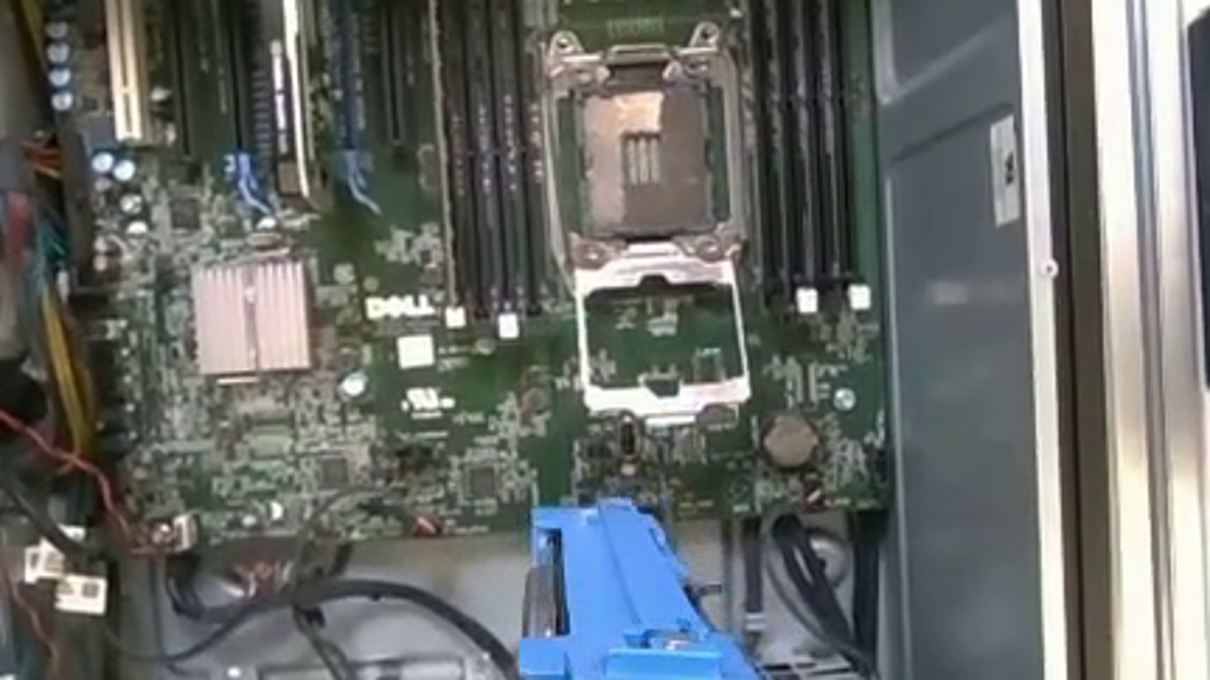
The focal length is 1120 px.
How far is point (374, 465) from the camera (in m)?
0.455
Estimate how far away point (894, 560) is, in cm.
46.4
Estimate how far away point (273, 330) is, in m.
0.444
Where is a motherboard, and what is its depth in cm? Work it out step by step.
Location: (459, 91)
Opposite edges: (76, 163), (872, 116)
Apparent span = √((872 - 76)² + (163 - 116)²) = 797 px
Physical span ≈ 31.7 cm
Depth = focal length · physical span / apparent span = 1120 · 31.7 / 797 = 44.5 cm
